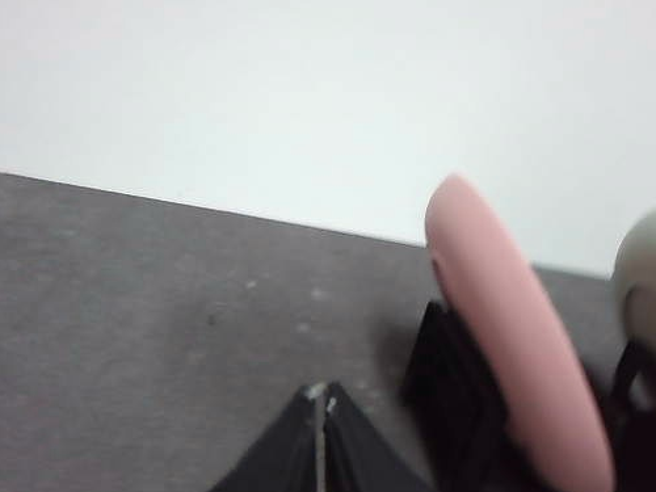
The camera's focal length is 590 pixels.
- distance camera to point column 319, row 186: 73 centimetres.
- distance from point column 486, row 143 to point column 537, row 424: 50 centimetres.
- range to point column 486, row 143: 73 centimetres.
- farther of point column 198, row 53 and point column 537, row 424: Point column 198, row 53.
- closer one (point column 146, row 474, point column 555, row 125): Point column 146, row 474.
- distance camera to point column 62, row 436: 32 centimetres.
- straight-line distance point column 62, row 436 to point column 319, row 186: 47 centimetres.
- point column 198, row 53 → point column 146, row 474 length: 49 centimetres.
